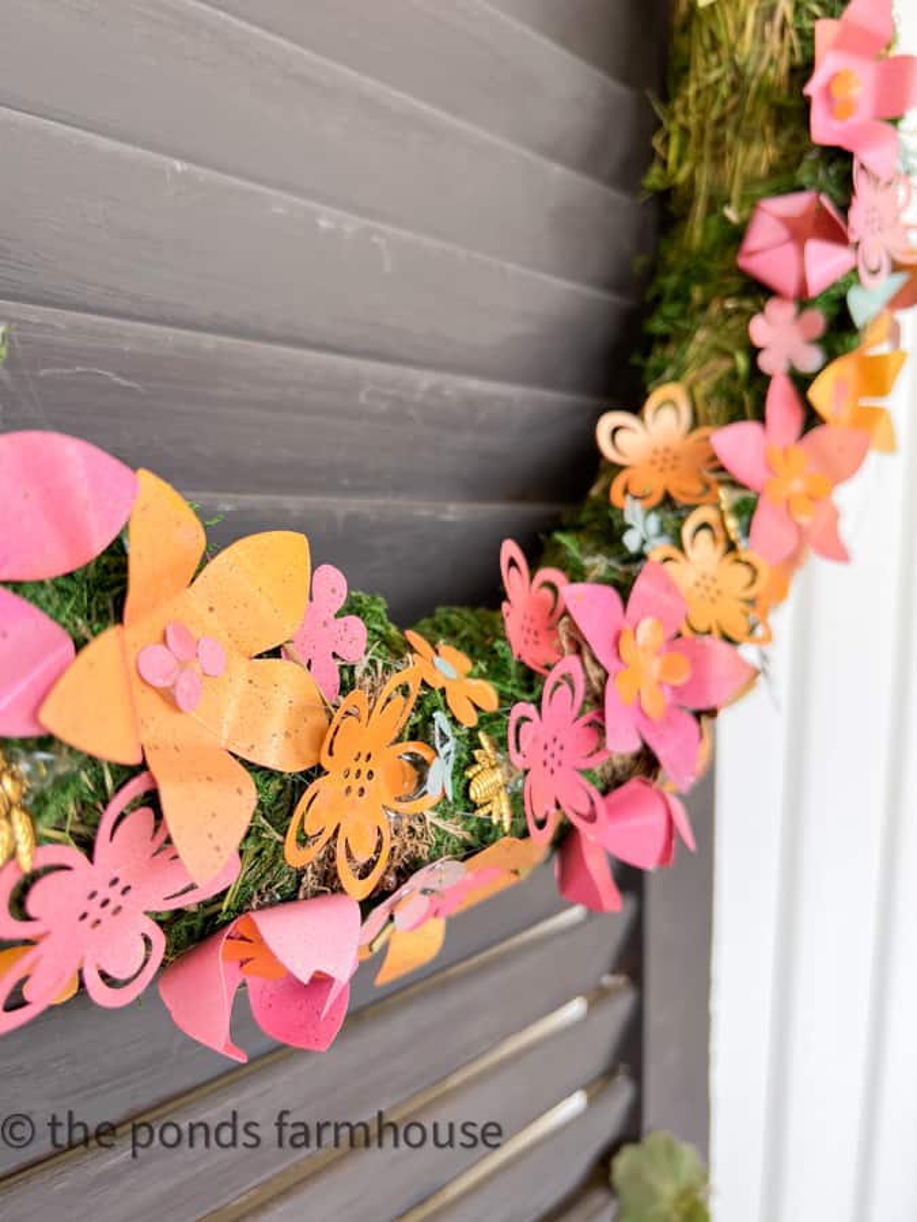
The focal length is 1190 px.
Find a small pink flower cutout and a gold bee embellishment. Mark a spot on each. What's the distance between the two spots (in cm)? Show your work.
Small pink flower cutout: pixel (559, 754), depth ≈ 30.2 cm
Gold bee embellishment: pixel (489, 784), depth ≈ 28.6 cm
Offset in the image plane ≈ 1.9 cm
Depth offset = 30.2 − 28.6 = 1.6 cm
Total distance = √(offset in the image plane² + depth offset²) = √(1.9² + 1.6²) = 2.5 cm
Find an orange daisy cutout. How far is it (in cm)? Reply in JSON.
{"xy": [199, 675], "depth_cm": 22.6}
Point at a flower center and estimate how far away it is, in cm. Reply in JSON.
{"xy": [648, 667], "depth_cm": 32.7}
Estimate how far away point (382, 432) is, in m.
0.34
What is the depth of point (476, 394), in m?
0.37
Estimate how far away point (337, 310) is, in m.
0.33
